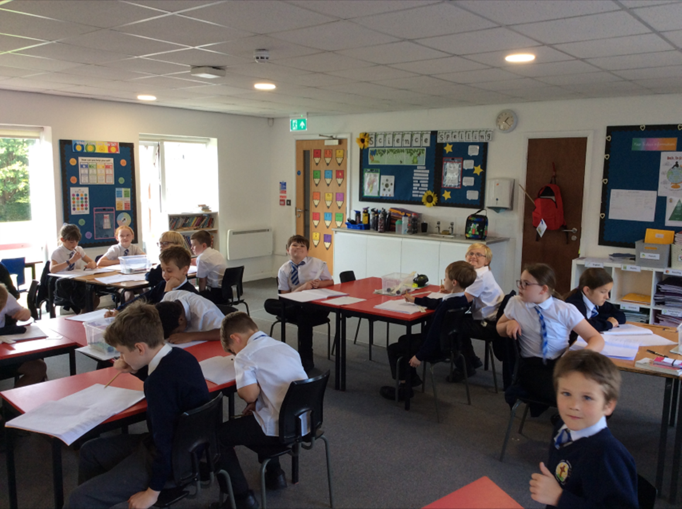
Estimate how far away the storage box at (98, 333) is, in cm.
303.1
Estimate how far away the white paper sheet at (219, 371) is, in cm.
274.4
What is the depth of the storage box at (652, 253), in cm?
550.4
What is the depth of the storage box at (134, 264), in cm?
557.8
